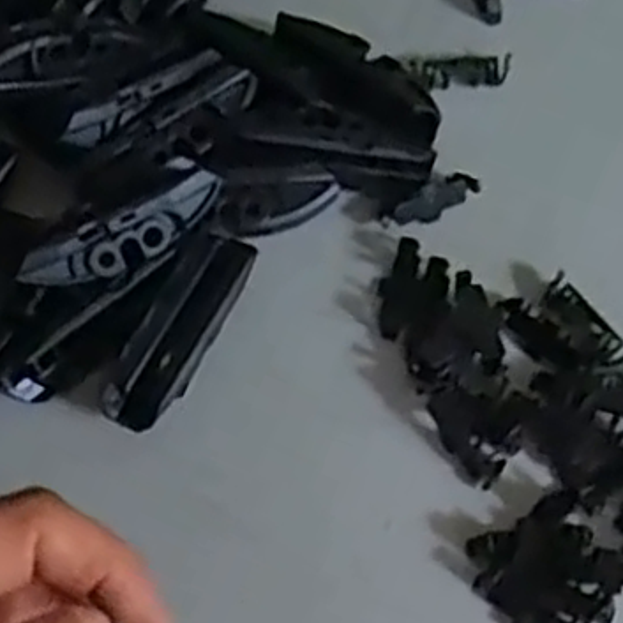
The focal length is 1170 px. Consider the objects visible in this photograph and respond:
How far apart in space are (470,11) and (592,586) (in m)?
0.220

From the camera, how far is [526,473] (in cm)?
35.5

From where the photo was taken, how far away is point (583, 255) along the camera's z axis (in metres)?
0.389

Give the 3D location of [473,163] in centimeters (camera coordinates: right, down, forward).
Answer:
(5.5, -5.1, 40.5)

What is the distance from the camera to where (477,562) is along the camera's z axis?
13.49 inches

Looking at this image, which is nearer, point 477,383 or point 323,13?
point 477,383

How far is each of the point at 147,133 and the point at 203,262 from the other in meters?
0.052

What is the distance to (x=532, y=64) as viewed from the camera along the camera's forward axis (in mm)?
430

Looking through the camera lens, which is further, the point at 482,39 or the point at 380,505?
the point at 482,39

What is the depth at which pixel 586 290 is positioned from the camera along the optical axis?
1.261 ft

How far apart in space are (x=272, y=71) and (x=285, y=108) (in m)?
0.020

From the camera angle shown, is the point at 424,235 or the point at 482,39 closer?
the point at 424,235

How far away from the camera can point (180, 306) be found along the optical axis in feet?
1.197

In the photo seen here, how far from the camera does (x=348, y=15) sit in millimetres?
432

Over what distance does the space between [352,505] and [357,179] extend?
0.115 m

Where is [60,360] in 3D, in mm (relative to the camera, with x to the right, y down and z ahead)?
(-79, 15, 363)

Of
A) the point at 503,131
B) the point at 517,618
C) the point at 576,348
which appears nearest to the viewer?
the point at 517,618

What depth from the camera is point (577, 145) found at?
1.347 feet

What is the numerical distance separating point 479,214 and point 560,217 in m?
0.027

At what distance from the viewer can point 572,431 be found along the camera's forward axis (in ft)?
1.178

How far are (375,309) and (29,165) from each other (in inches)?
4.96

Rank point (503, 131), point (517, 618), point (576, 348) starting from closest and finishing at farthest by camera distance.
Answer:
point (517, 618), point (576, 348), point (503, 131)

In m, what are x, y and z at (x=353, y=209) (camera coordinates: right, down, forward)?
(0.014, -0.035, 0.401)
